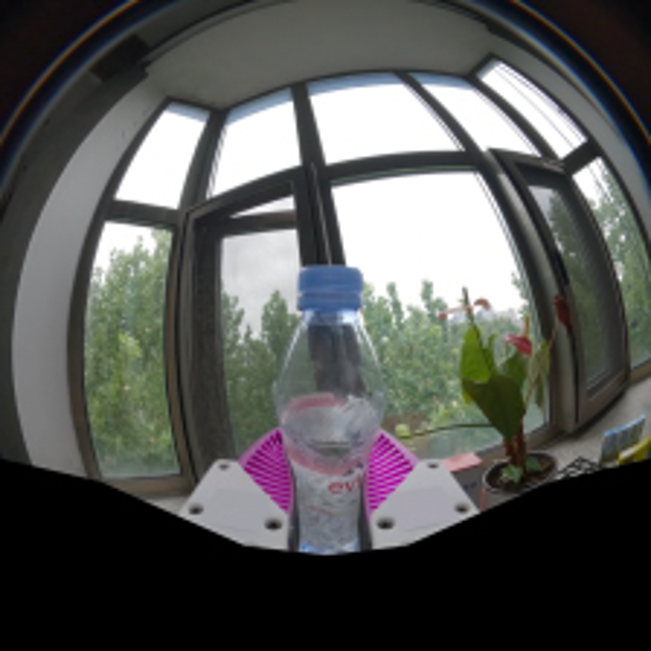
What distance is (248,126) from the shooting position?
3.677 ft

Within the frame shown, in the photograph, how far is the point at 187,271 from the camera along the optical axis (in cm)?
82.9

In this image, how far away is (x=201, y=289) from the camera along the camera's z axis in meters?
0.862

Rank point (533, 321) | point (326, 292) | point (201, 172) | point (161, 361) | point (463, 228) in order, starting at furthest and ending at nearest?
point (201, 172) → point (161, 361) → point (463, 228) → point (533, 321) → point (326, 292)

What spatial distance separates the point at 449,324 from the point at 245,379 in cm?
66.8

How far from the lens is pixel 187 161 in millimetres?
1028

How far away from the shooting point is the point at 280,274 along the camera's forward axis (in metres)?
0.826

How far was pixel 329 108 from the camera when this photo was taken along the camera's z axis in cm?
101.4

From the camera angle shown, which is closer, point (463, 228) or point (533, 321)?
point (533, 321)

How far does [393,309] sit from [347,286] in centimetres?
68.4

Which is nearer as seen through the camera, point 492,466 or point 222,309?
point 492,466

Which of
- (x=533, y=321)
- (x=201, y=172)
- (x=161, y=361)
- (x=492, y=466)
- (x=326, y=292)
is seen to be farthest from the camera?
(x=201, y=172)

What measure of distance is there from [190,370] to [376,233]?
2.566 feet

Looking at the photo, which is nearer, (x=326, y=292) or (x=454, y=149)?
(x=326, y=292)

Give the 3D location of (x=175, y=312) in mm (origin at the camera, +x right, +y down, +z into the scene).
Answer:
(-531, -43, 788)

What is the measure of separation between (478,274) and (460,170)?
476 millimetres

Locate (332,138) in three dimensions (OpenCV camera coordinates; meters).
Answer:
(0.032, -0.873, 0.952)

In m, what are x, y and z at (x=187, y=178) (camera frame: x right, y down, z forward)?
(-0.714, -0.752, 1.001)

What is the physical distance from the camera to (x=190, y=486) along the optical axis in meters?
0.725

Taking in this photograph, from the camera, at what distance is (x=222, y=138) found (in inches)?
44.26

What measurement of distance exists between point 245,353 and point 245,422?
9.21 inches

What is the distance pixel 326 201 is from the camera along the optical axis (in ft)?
2.734

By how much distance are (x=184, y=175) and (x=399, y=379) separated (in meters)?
1.383
